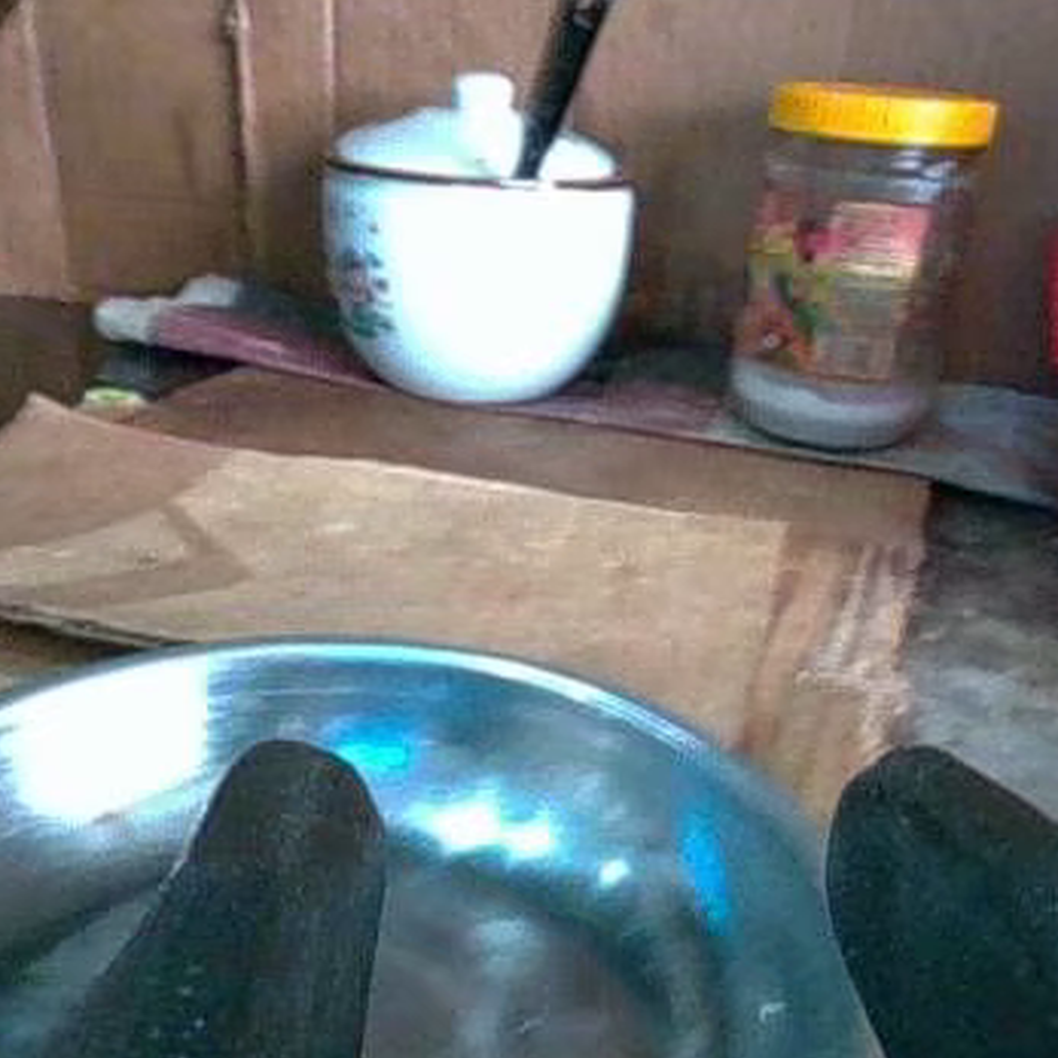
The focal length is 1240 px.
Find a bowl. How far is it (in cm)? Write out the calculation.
Location: (477, 288)
Edge pixels: (330, 276), (619, 295)
Size in pixels = sqrt((619 - 330)^2 + (295 - 276)^2) = 290 px
Physical size: about 10.8 cm
Distance = focal length * physical size / size in pixels = 1240 * 10.8 / 290 = 46.2 cm
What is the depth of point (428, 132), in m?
0.449
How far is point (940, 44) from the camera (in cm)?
45.1
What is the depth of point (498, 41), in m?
0.509
